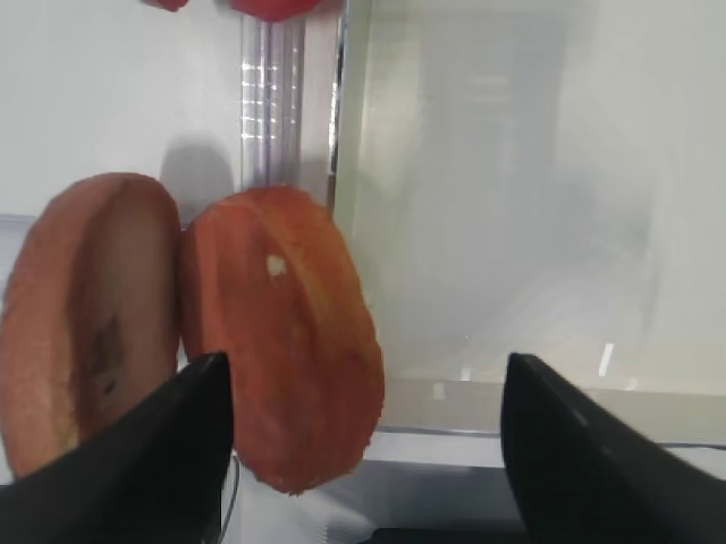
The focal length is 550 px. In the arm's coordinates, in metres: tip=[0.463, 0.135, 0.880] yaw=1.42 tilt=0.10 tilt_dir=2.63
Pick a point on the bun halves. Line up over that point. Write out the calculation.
Bun halves: pixel (187, 329)
Going straight down, the gripper lands at: (364, 335)
Offset right in the image ≈ -0.059 m
Offset up in the image ≈ -0.021 m
Image right, in the arm's axes = (cos(yaw), sin(yaw)) = (cos(1.42), sin(1.42)) = (0.150, 0.989)
Image up, in the arm's axes = (-sin(yaw), cos(yaw)) = (-0.989, 0.150)
Move = offset right × image right + offset up × image up = -0.059 × (0.150, 0.989) + (-0.021) × (-0.989, 0.150) = (0.012, -0.062) m
Target = tip + move = (0.463, 0.135) + (0.012, -0.062) = (0.475, 0.073) m
Length of the move = √(0.012² + (-0.062)²) = 0.063 m
Lined up to begin with (within 0.02 m)? 0.063 ≥ 0.02, so no
